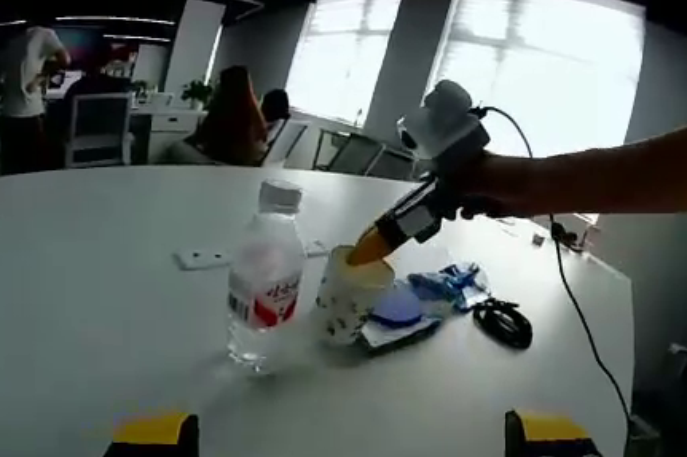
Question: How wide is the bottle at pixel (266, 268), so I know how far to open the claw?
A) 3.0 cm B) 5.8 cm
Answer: B

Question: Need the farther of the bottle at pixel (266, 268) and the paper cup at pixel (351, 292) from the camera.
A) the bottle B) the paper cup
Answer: B

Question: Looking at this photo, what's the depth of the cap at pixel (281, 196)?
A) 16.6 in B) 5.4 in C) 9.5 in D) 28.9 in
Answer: C

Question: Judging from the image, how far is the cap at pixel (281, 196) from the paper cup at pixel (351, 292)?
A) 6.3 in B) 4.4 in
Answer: B

